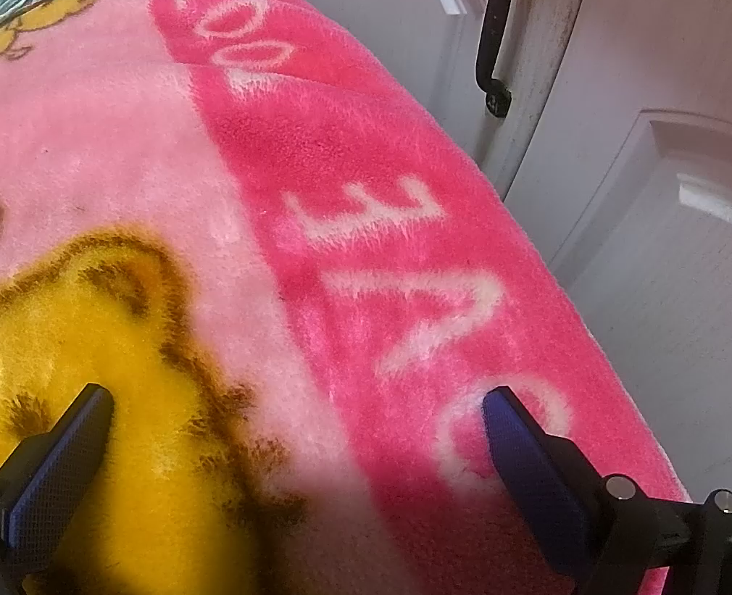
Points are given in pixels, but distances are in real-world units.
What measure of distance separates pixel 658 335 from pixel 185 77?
0.252 metres

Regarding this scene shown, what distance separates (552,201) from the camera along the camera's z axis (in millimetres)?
236

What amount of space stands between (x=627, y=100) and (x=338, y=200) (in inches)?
5.71

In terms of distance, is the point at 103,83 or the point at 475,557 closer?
the point at 475,557

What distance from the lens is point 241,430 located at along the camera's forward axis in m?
0.099

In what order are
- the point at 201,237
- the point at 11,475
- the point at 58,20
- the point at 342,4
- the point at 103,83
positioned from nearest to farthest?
the point at 11,475 < the point at 201,237 < the point at 103,83 < the point at 58,20 < the point at 342,4

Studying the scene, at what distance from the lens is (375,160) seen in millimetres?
149

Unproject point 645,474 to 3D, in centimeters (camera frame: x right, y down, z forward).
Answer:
(8.1, 5.1, 10.1)

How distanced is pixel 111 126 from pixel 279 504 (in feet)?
0.499

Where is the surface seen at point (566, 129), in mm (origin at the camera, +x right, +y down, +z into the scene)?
(109, -85, 207)

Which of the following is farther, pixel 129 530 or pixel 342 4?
pixel 342 4

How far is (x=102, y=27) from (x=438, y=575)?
12.05 inches

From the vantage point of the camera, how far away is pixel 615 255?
0.206 meters

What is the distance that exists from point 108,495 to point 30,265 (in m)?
0.079

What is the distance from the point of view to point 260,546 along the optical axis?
0.085 meters

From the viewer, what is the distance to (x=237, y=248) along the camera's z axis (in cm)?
12.5

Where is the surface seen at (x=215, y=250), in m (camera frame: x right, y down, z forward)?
(-0.044, -0.014, 0.124)

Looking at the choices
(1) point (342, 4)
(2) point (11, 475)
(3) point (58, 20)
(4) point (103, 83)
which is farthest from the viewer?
(1) point (342, 4)

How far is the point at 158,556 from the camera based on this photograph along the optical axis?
7.9cm

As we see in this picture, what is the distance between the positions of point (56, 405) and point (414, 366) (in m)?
0.096

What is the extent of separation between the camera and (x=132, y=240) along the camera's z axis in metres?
0.122

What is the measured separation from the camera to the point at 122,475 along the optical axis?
88 mm

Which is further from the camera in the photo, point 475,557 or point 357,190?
point 357,190
